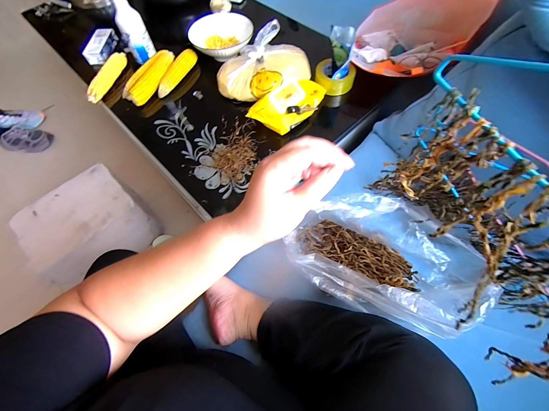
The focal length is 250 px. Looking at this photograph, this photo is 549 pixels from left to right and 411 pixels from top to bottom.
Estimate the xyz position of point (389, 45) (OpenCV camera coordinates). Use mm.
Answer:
(366, -510, 798)

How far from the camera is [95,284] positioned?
0.868ft

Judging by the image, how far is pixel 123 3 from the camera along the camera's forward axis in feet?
2.104

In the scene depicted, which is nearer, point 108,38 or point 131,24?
point 131,24

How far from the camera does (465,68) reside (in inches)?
21.59

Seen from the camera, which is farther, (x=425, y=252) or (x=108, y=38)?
(x=108, y=38)

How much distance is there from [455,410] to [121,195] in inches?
37.90

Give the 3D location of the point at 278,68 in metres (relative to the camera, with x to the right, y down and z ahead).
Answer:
(0.012, -0.372, 0.677)

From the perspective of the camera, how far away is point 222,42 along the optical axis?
805 millimetres

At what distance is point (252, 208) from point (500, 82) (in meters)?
0.615

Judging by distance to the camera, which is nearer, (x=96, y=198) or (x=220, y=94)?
(x=220, y=94)

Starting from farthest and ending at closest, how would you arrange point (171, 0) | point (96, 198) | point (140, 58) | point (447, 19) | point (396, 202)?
1. point (171, 0)
2. point (96, 198)
3. point (140, 58)
4. point (447, 19)
5. point (396, 202)

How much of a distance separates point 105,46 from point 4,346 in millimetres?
936

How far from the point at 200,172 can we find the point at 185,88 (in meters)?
0.355

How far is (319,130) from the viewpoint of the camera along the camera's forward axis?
829mm

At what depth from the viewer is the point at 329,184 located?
0.221 metres

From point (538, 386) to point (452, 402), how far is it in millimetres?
186

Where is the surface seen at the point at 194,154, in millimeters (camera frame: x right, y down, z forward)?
(-203, -130, 637)

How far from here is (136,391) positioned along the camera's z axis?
0.219m

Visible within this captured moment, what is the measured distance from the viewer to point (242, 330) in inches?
19.69

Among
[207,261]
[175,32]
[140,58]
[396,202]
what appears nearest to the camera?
[207,261]

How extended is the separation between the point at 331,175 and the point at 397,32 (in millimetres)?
809

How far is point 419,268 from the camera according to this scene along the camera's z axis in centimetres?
50.1
